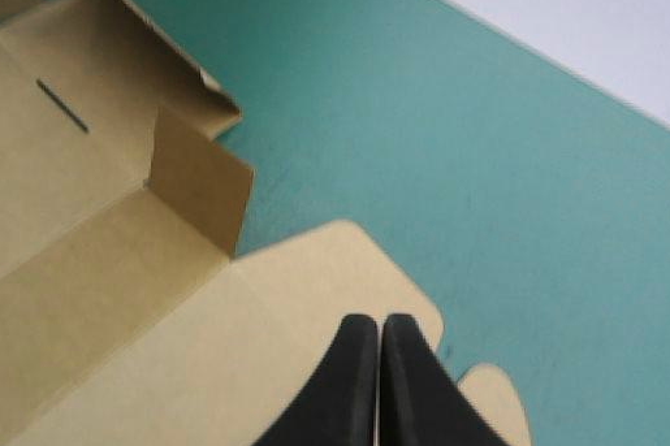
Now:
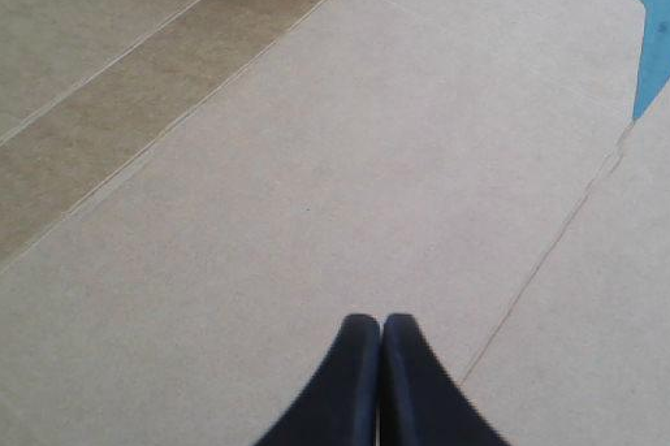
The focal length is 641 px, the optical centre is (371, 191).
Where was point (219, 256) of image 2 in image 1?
out of view
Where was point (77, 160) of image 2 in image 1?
out of view
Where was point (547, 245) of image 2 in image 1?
out of view
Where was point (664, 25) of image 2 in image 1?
[450, 349]
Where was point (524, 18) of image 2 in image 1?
hidden
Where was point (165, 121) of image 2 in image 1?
[42, 376]
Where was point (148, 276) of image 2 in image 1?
out of view
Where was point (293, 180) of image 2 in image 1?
out of view
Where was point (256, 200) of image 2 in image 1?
out of view
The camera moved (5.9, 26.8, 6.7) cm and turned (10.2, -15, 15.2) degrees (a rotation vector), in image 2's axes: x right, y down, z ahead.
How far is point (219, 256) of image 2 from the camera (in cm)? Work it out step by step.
In image 1: out of view, so can't triangulate
Depth by eye: about 29.5 cm
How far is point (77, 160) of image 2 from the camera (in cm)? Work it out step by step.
In image 1: out of view, so can't triangulate
Depth by eye: about 33.9 cm
